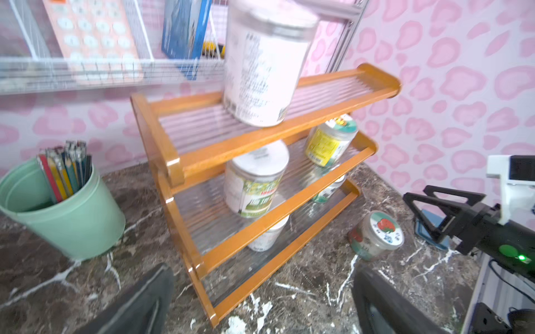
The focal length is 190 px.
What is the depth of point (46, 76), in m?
0.209
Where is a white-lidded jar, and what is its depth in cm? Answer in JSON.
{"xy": [270, 28], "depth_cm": 14.8}
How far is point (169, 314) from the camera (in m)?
0.320
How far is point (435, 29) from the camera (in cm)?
53.4
